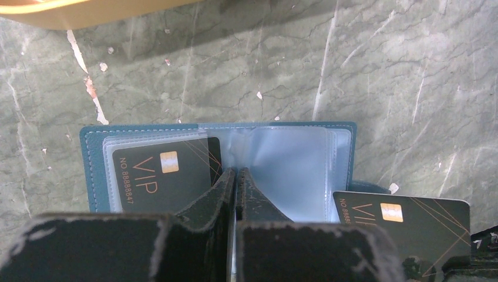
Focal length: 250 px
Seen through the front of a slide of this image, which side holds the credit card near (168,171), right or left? left
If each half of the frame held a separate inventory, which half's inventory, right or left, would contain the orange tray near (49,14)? left
